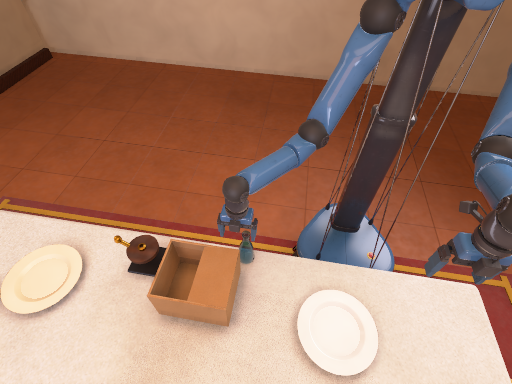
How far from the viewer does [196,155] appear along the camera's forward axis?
2.59 metres

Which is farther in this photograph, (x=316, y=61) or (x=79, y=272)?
(x=316, y=61)

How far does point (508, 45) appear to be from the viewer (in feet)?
9.76

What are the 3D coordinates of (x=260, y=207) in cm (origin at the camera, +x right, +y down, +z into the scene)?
(3.5, 12.0, 221.8)

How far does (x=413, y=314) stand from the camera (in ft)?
3.21

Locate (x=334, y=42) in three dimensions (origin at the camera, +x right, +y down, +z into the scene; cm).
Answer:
(88.7, -169.0, 322.7)

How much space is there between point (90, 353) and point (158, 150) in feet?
6.54

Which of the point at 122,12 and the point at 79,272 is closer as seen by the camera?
the point at 79,272

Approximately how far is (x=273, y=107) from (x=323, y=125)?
2375 mm

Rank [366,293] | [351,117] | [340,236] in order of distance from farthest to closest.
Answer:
[351,117]
[340,236]
[366,293]

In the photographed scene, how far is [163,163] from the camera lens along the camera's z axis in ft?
8.25

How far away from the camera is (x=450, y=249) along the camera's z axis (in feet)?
1.94

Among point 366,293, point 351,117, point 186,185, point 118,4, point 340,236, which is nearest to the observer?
point 366,293

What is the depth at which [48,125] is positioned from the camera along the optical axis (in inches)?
111.48

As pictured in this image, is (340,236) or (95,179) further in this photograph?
(95,179)

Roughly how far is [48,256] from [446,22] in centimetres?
158.9

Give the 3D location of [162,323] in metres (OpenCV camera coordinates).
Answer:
(-0.309, 0.434, 0.942)

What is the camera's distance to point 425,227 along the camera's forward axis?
213.0 cm

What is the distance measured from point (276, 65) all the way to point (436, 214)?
2.46 metres

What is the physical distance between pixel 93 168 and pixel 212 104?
1.38 metres

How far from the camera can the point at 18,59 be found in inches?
134.63

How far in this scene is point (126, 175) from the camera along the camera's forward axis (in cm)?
240.9

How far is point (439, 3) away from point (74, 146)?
2.85 meters
